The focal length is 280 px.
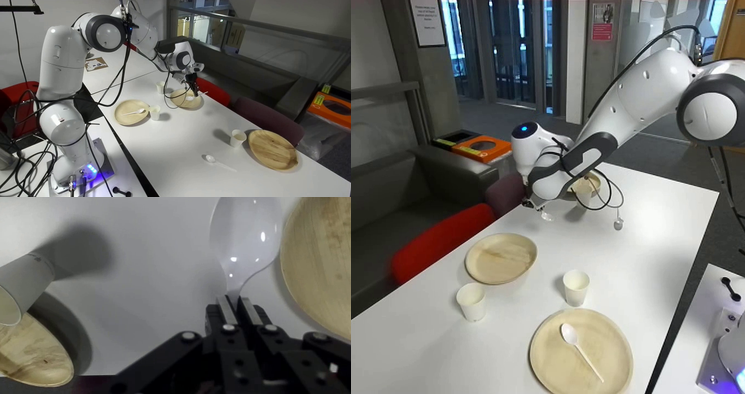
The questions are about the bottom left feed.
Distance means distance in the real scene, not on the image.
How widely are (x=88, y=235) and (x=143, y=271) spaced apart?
87 mm

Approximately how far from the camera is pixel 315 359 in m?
0.099

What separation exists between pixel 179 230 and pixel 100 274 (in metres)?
0.146

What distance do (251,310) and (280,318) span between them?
24.1cm

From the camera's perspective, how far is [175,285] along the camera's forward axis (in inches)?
15.03

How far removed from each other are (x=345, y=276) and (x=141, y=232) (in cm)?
23.7

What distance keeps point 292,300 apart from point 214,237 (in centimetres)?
21.8

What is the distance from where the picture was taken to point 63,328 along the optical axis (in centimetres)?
51.0

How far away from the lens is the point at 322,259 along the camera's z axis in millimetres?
299

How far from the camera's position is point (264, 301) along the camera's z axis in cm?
35.7

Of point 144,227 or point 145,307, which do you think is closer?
point 144,227

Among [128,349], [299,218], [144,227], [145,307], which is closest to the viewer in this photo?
[299,218]

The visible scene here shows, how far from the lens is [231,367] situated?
94 mm

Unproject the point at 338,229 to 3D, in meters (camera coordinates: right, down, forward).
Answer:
(0.160, -0.065, 0.276)

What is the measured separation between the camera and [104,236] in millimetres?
367

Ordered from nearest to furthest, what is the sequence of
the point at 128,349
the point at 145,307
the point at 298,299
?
the point at 298,299 < the point at 145,307 < the point at 128,349

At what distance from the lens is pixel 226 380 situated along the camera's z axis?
0.088 metres

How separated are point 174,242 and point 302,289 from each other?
15.8 centimetres

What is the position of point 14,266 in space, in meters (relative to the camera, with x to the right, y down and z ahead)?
(-0.214, -0.038, 0.376)

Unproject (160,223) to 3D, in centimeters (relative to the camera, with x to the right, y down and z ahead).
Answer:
(-1.7, -8.6, 33.3)

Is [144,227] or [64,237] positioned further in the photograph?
[64,237]

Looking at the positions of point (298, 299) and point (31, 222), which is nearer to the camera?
point (298, 299)

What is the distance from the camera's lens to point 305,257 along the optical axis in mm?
297
